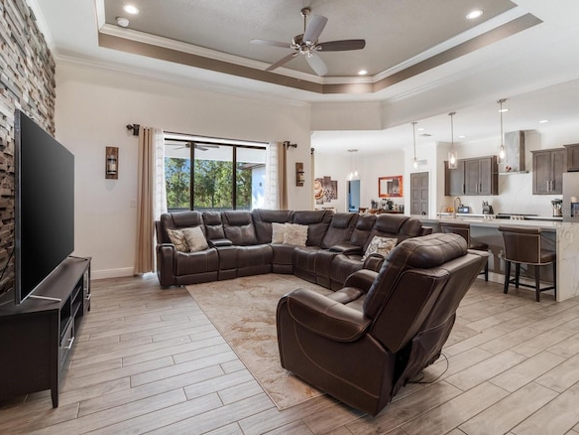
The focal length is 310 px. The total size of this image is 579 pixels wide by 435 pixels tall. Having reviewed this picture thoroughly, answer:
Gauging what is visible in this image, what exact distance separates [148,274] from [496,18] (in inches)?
230

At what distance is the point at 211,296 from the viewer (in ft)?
12.7

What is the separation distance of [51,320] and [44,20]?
3.44 metres

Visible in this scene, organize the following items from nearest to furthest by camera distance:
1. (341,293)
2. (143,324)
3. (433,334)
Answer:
(433,334), (341,293), (143,324)

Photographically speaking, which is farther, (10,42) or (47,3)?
(47,3)

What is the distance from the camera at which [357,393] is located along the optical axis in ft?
5.82

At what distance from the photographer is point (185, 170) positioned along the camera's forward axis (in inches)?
222

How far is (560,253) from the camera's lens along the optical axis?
4.02 metres

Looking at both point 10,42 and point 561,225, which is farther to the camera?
point 561,225

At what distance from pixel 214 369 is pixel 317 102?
18.2 ft

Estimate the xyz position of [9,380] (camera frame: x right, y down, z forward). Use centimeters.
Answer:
(-157, 91, 172)

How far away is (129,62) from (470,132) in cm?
711

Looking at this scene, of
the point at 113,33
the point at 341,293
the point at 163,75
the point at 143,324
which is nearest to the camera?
the point at 341,293

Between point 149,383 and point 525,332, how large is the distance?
3.28 m

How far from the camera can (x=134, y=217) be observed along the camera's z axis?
488 cm

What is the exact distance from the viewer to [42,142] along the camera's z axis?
2035mm

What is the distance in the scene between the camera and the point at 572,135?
21.9ft

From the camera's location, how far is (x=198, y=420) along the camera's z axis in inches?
69.6

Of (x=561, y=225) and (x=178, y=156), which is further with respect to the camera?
(x=178, y=156)

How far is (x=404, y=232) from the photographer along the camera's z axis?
13.7 ft

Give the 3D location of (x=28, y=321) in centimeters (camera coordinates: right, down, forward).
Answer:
(-148, 58, 174)

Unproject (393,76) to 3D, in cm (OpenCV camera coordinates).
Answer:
(178, -243, 542)

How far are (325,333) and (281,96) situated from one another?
5151mm
